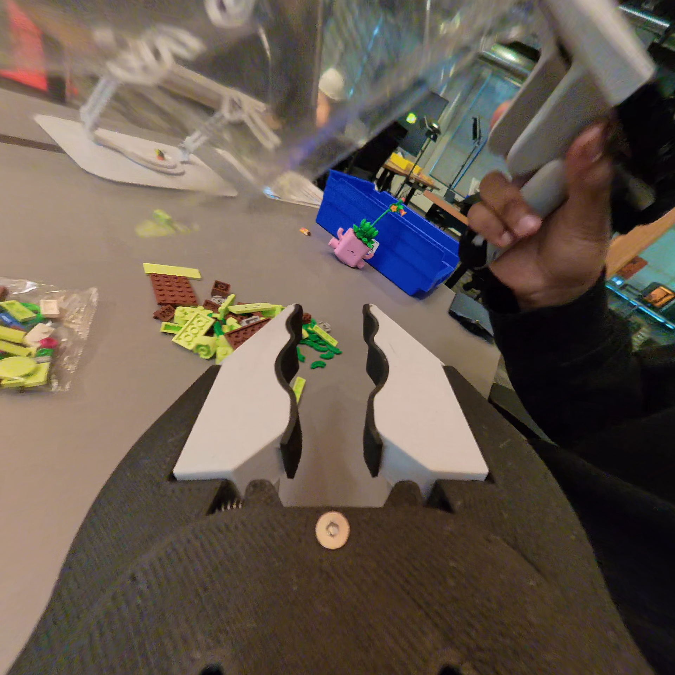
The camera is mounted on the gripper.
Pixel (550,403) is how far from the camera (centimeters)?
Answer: Roughly 29.2 centimeters.
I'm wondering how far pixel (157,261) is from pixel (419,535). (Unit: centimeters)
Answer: They're about 32.8 centimeters apart.
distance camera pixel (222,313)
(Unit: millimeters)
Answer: About 256 millimeters.
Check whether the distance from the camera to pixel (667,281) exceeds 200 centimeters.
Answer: Yes.
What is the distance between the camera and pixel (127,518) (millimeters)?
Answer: 55 millimeters.
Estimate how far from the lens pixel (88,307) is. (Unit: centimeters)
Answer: About 20.3 centimeters from the camera.
